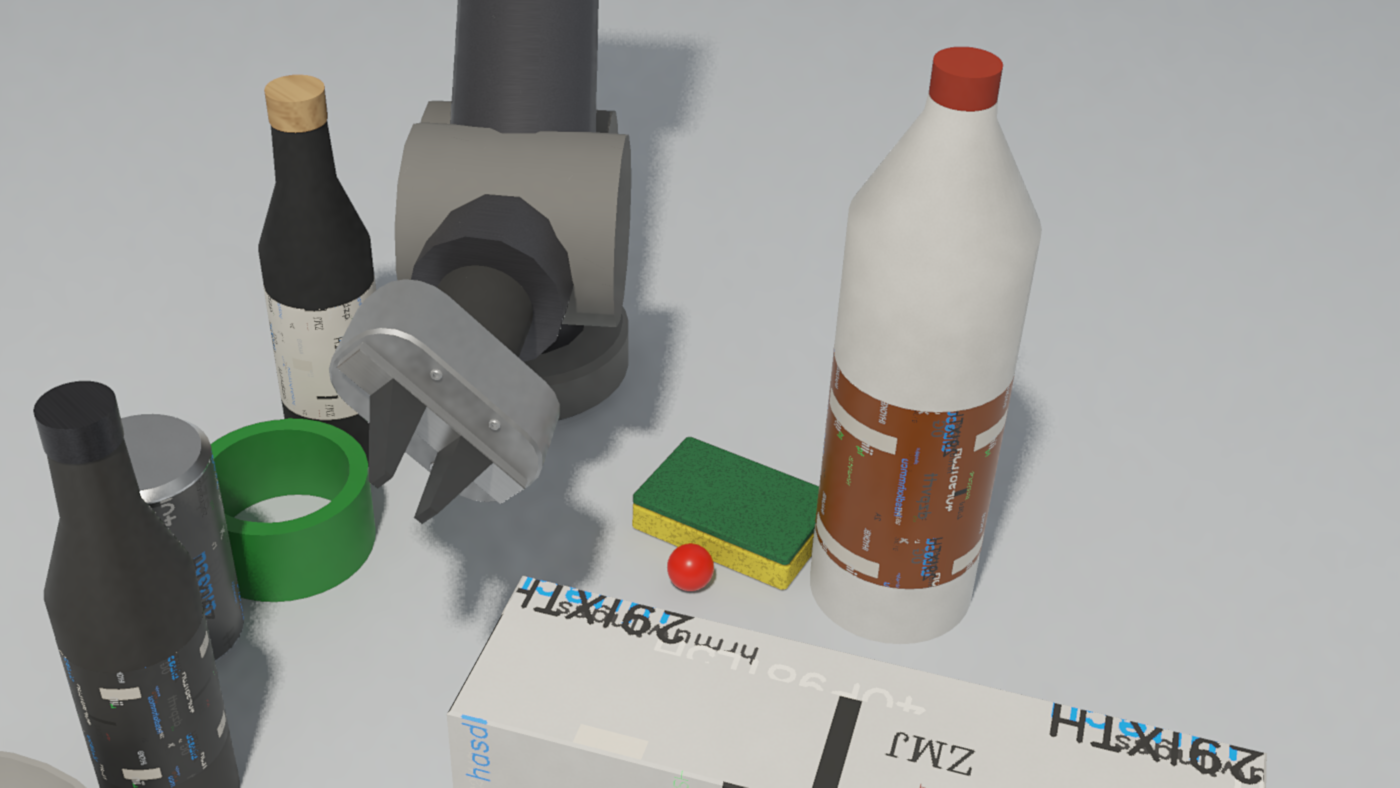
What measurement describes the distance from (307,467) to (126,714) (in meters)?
0.251

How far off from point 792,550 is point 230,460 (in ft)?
1.018

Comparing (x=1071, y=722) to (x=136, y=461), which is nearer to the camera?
(x=1071, y=722)

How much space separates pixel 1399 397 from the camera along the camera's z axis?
103.6cm

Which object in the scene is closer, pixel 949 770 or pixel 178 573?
pixel 949 770

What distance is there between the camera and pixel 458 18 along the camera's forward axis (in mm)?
860

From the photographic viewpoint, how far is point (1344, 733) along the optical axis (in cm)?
81.3

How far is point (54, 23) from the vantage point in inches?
54.74

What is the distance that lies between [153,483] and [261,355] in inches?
11.46

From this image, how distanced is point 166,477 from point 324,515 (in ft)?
0.356

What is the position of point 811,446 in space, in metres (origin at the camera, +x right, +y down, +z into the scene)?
(0.067, 0.032, 0.977)

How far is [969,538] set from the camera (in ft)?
2.693

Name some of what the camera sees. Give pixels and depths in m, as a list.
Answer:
- bottle [923, 363]: 0.740 m

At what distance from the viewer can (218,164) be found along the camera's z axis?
1.214 meters

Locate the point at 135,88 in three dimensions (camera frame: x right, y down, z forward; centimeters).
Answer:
(-45.2, -24.5, 130.3)

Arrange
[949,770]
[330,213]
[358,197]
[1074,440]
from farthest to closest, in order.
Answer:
1. [358,197]
2. [1074,440]
3. [330,213]
4. [949,770]

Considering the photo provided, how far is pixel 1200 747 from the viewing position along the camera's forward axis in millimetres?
411

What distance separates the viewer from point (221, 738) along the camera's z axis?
28.66 inches
